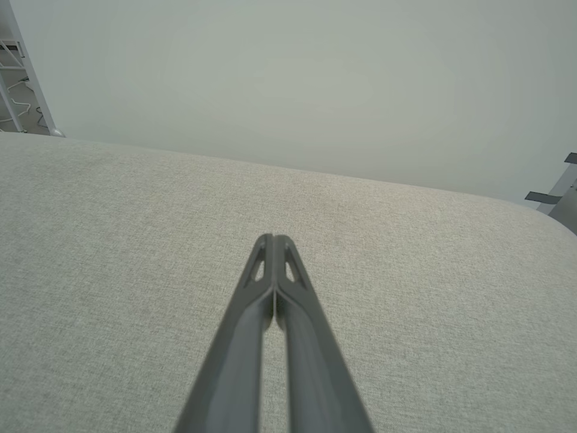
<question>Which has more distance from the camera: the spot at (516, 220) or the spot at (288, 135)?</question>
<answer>spot at (288, 135)</answer>
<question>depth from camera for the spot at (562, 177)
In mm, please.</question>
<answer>591</answer>
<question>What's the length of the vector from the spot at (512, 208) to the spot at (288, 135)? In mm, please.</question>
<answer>408</answer>
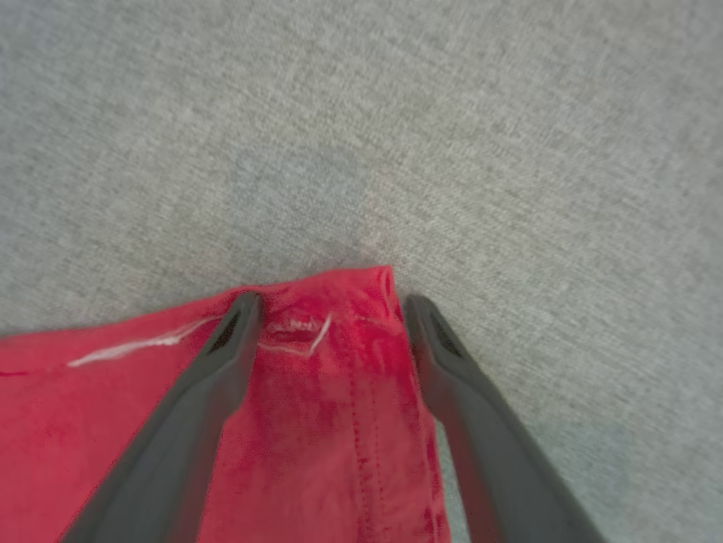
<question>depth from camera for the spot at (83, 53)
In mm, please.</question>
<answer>103</answer>
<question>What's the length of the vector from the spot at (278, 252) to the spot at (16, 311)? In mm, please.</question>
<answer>88</answer>
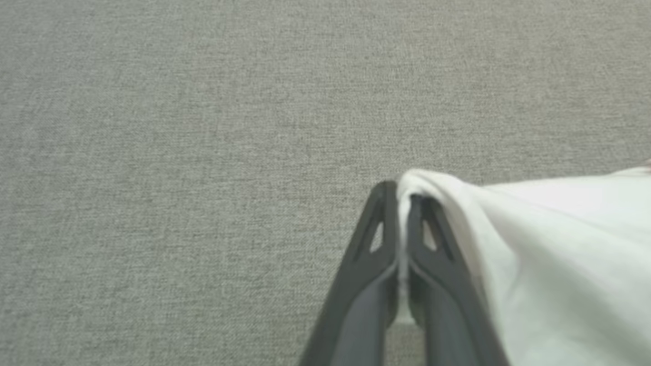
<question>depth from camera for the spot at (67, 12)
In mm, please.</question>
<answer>277</answer>
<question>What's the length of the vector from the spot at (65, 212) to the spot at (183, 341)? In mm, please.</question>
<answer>76</answer>
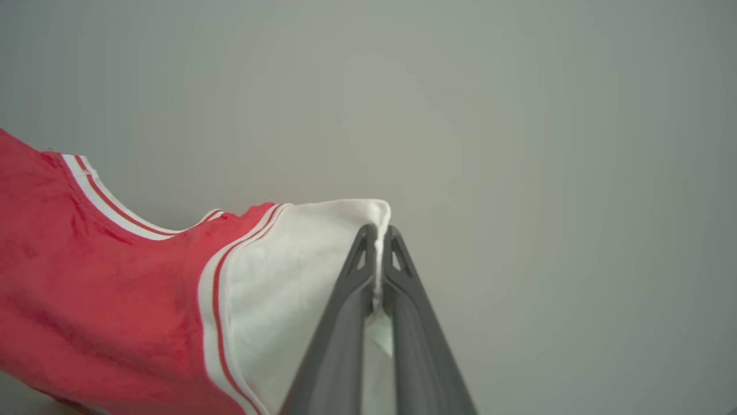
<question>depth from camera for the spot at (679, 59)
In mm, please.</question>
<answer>219</answer>
